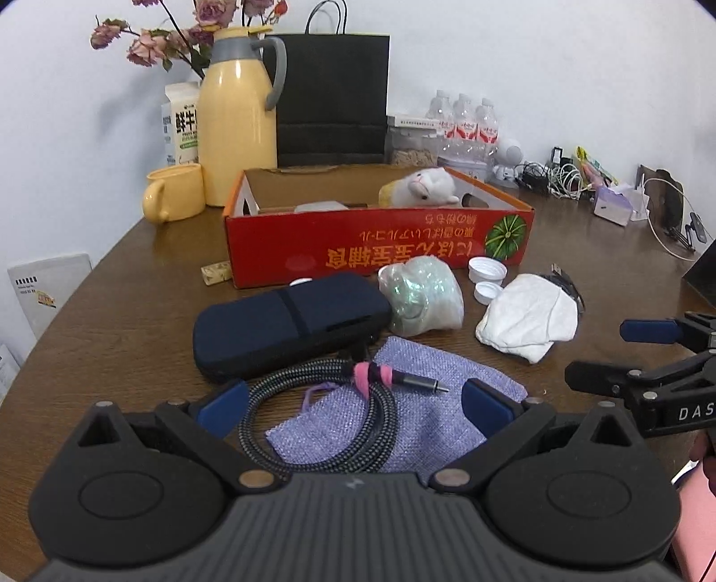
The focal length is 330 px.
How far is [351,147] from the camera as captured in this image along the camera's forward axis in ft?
2.098

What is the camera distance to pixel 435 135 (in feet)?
2.035

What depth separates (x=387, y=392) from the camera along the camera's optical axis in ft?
0.604

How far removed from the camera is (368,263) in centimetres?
31.8

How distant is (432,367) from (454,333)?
0.209 ft

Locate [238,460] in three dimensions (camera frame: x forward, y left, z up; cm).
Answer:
(6.6, 2.6, -3.6)

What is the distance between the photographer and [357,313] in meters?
0.223

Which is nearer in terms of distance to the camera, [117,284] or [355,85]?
[117,284]

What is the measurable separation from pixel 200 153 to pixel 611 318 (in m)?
0.631

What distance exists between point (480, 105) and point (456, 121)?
10.0 centimetres

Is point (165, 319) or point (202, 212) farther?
point (202, 212)

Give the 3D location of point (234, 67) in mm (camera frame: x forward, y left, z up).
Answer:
(410, 192, 366)

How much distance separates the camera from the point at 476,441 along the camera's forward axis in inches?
6.64

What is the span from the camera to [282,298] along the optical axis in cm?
23.2

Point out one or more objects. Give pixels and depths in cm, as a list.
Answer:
- purple pouch (402, 421): 17.5 cm
- shiny crumpled bag (420, 295): 22.6 cm
- yellow thermos (236, 117): 44.4 cm
- white cloth (528, 323): 24.3 cm
- yellow mug (175, 197): 44.9 cm
- dark blue case (286, 320): 21.4 cm

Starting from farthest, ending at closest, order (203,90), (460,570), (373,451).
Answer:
(203,90) > (373,451) > (460,570)

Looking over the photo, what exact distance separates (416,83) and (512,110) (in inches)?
11.42

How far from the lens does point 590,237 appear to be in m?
0.507
